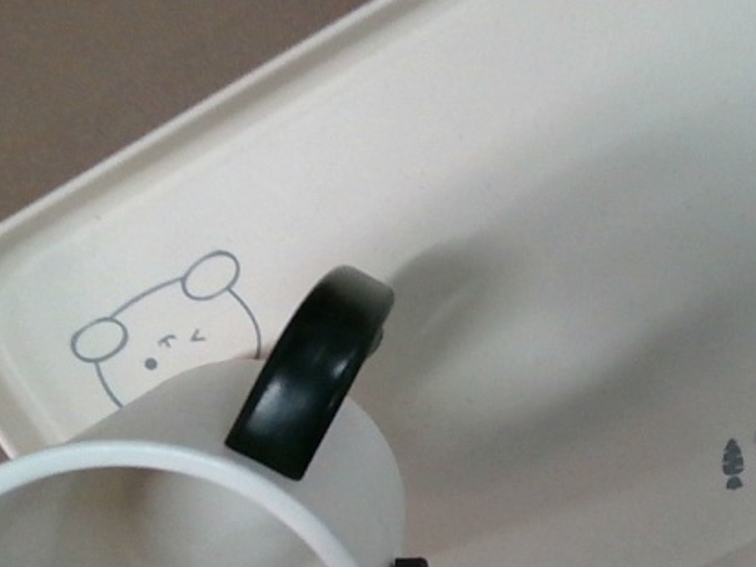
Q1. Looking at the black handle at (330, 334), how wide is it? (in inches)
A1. Approx. 0.6 inches.

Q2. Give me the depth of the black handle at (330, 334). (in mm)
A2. Approx. 136 millimetres.

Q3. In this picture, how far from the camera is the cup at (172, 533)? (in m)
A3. Approx. 0.195 metres.

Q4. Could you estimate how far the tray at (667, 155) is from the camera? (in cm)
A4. Approx. 20.9 centimetres.

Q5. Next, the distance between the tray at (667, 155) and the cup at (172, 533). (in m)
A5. Approx. 0.179 metres.

